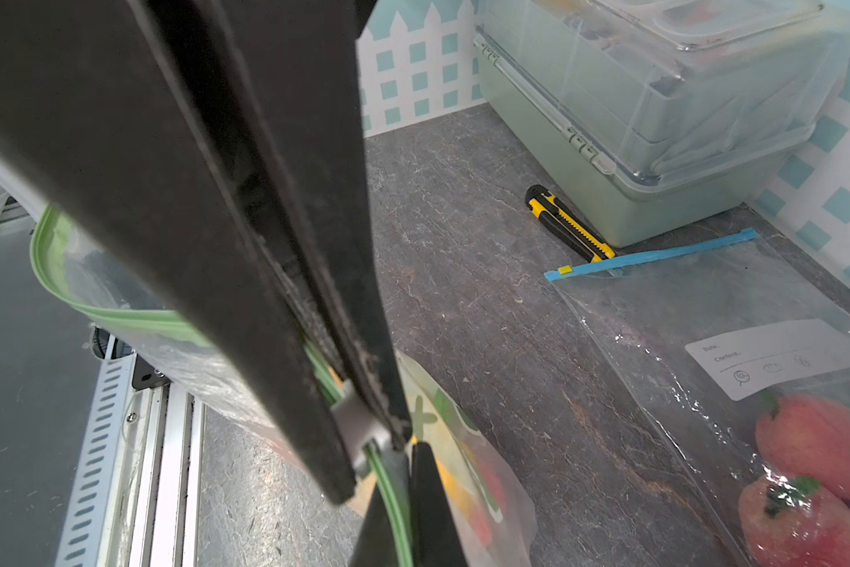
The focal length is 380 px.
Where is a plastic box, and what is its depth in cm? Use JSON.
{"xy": [678, 64], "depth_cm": 33.1}
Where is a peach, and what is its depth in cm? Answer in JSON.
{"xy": [822, 553], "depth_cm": 25.1}
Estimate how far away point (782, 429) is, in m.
0.307
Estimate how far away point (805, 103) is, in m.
0.376
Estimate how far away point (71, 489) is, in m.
0.383
